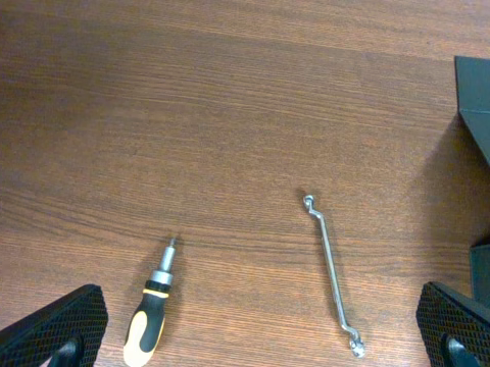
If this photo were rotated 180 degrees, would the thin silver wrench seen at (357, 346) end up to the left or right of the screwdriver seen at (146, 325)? left
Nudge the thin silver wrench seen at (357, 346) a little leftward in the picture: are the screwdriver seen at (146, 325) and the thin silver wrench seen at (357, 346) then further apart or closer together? closer together
